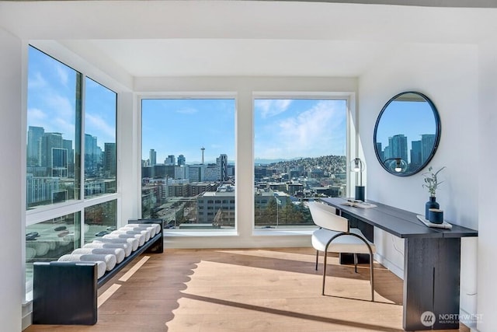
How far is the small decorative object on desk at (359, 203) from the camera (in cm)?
261.7
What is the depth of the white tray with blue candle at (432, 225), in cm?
173.1
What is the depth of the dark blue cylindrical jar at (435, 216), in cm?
174.6
